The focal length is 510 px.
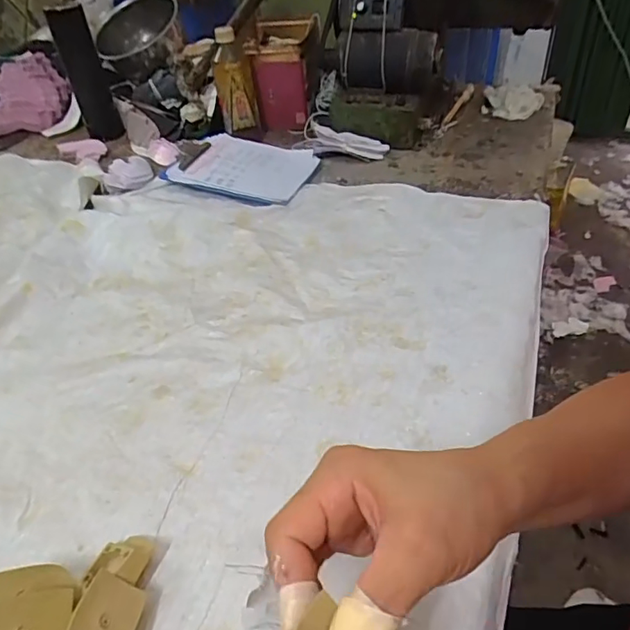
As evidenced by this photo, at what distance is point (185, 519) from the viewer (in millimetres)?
412

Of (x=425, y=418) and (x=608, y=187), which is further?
(x=608, y=187)

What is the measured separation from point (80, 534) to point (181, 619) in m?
0.11

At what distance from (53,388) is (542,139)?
82.6cm

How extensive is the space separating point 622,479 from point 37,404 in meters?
0.50

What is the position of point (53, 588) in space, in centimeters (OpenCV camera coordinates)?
(-16.9, 17.7, 32.8)

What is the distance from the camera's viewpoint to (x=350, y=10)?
83.5 cm

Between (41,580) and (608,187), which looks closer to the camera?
(41,580)

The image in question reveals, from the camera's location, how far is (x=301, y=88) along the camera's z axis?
954 millimetres

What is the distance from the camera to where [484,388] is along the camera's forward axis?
479mm

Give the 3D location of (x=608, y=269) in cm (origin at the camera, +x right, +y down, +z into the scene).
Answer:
(99.7, -15.2, 170.8)

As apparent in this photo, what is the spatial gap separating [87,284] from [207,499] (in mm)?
357

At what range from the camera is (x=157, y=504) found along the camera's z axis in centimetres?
42.0

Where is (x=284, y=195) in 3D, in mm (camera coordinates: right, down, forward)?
(-48, -190, 829)

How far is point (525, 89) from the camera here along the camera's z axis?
0.97 meters

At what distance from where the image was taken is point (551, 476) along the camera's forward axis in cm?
23.9

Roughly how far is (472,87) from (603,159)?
1.59 meters

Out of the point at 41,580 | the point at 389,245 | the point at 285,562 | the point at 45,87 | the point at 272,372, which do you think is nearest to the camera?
the point at 285,562

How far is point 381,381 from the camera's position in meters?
0.50

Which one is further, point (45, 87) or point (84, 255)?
point (45, 87)

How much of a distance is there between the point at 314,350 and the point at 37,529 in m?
0.29

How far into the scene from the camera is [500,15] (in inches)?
33.45

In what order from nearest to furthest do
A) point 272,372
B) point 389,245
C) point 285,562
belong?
point 285,562
point 272,372
point 389,245
